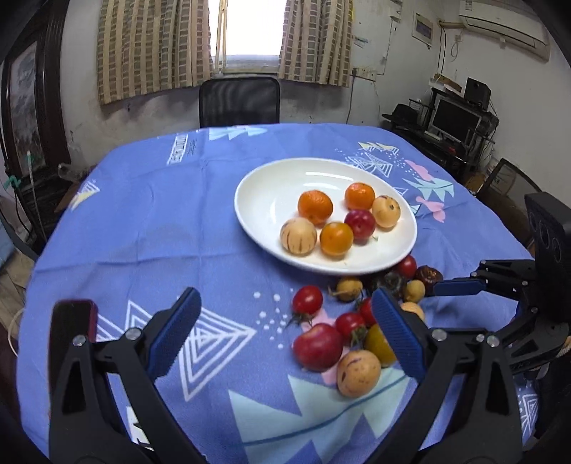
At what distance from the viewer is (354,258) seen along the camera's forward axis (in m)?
0.249

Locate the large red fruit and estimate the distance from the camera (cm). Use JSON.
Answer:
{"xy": [318, 346], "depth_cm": 14.7}

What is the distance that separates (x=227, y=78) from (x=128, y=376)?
120.2 cm

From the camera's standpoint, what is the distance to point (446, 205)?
0.372 metres

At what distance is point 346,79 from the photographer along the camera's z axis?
1122 millimetres

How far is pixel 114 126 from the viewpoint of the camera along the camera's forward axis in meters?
0.942

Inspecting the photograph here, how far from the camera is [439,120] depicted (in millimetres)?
1328

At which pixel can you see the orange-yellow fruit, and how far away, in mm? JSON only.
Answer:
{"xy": [336, 238], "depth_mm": 231}

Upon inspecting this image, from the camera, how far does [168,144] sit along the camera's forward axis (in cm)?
48.4

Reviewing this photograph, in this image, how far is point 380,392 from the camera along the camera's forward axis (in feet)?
0.444

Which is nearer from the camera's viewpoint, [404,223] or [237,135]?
[404,223]

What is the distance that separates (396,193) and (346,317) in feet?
0.780

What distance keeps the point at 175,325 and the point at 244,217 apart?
0.615 feet

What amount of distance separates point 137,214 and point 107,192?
12.8 centimetres

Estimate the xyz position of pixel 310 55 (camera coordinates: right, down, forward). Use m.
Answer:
(0.139, -0.970, 0.956)

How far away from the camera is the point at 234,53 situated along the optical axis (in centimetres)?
96.3

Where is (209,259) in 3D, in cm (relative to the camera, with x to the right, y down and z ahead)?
(-8.7, 3.7, 23.7)

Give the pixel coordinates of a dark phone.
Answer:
(73, 318)

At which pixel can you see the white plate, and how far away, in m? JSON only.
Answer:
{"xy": [264, 200], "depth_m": 0.319}

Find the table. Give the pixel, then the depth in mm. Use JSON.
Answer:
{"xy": [143, 214], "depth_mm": 276}
